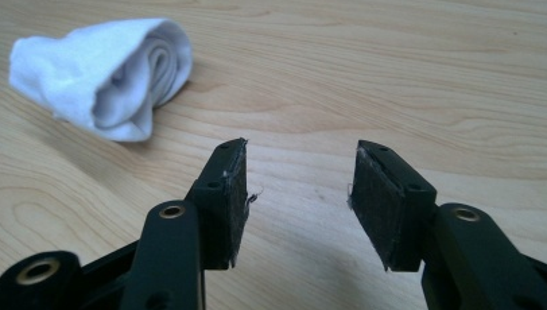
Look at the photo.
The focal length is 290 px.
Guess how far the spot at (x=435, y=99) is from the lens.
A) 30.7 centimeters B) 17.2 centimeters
B)
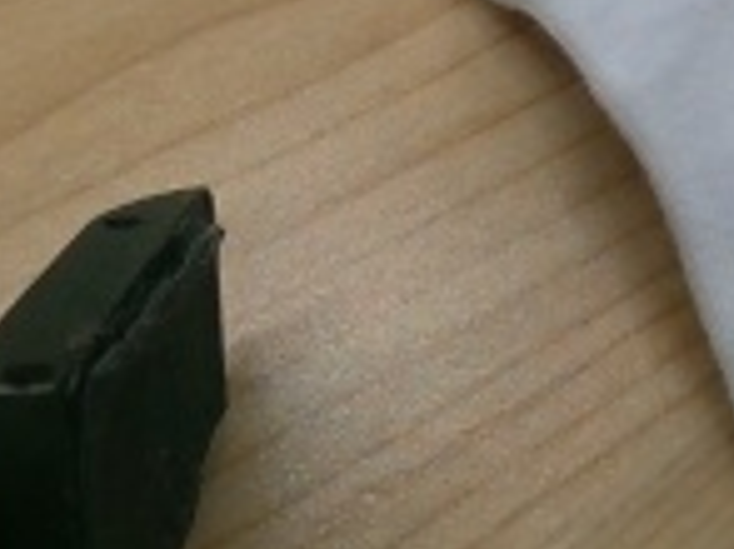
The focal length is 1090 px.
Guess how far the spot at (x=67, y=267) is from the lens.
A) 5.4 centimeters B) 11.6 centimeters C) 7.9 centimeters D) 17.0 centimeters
C)
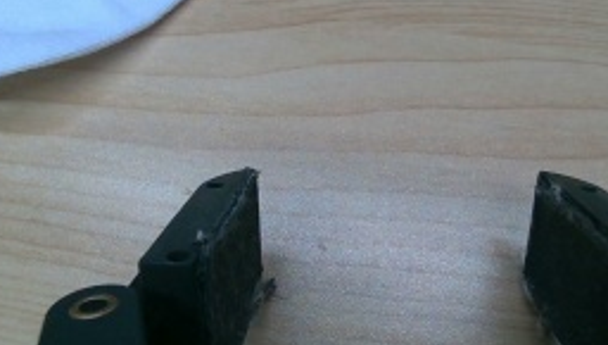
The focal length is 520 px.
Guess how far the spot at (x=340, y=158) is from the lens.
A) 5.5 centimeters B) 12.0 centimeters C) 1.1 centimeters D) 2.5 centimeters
B)
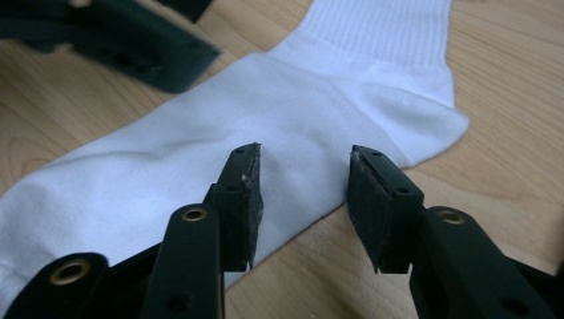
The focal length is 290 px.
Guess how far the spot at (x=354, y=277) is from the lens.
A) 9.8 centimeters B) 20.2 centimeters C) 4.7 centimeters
A)
